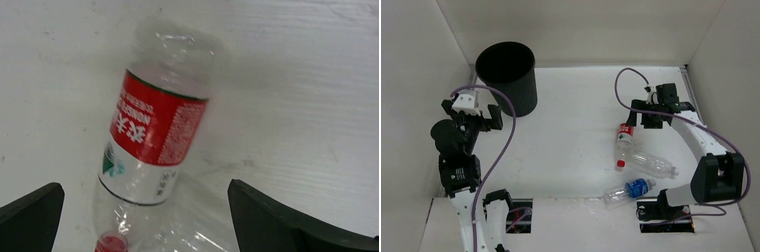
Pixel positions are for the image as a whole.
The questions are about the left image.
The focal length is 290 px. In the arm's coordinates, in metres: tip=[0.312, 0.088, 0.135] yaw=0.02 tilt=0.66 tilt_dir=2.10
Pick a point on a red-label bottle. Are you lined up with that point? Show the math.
Red-label bottle: at (150, 137)
Spot straight below the gripper: (179, 151)
Gap right in the picture ≈ -0.017 m
Gap up in the picture ≈ 0.013 m
Picture right, in the arm's axes = (cos(yaw), sin(yaw)) = (cos(0.02), sin(0.02)) = (1.000, 0.020)
Picture up, in the arm's axes = (-sin(yaw), cos(yaw)) = (-0.020, 1.000)
Move = gap right × picture right + gap up × picture up = -0.017 × (1.000, 0.020) + 0.013 × (-0.020, 1.000) = (-0.017, 0.013) m
New position = tip + move = (0.312, 0.088) + (-0.017, 0.013) = (0.295, 0.101) m
Distance to move = √((-0.017)² + 0.013²) = 0.021 m
Lined up (within 0.02 m)? 0.021 ≥ 0.02, so no
